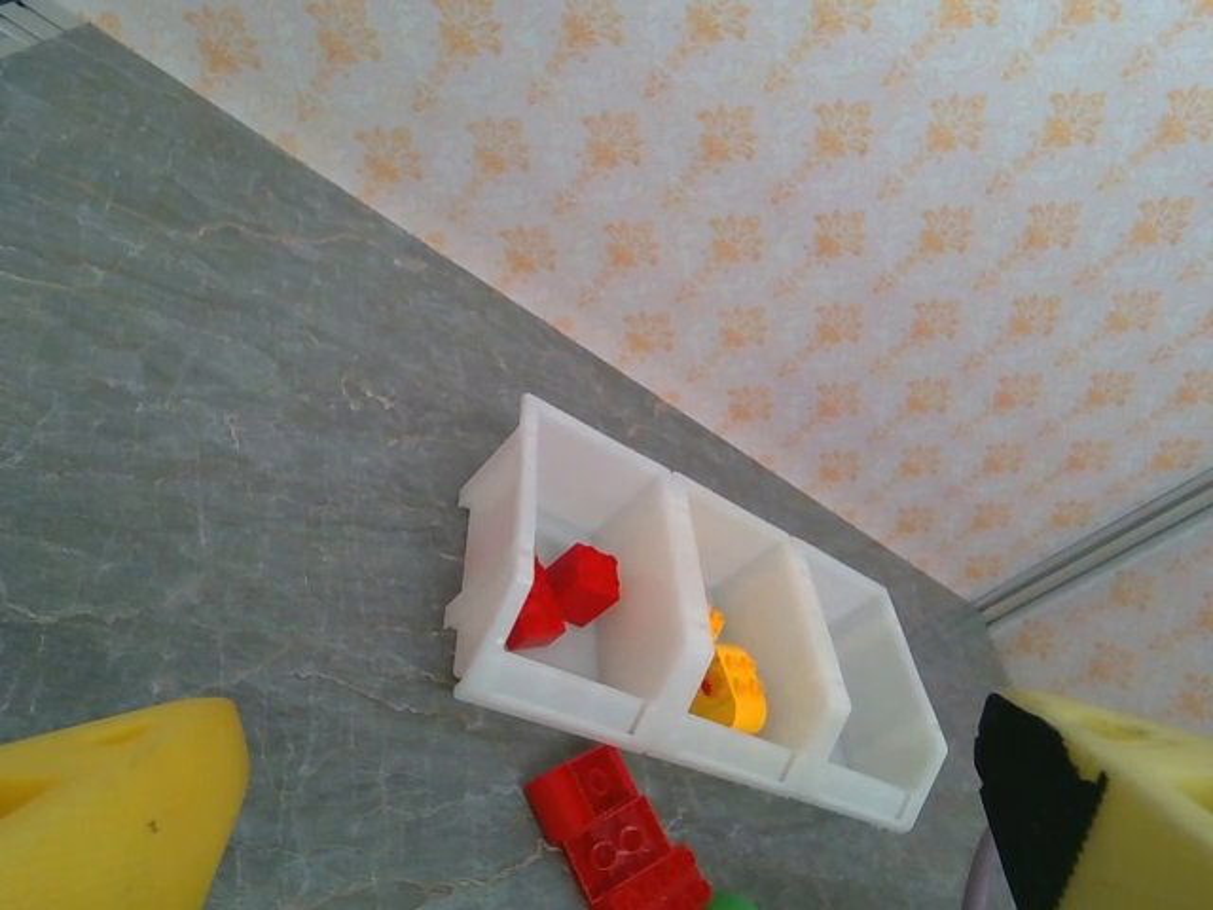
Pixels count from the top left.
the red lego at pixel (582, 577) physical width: 1.6 inches.
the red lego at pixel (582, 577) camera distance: 17.7 inches.
